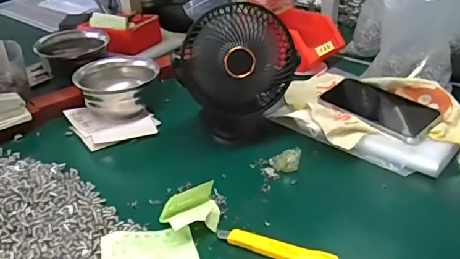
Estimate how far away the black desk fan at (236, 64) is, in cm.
62.1
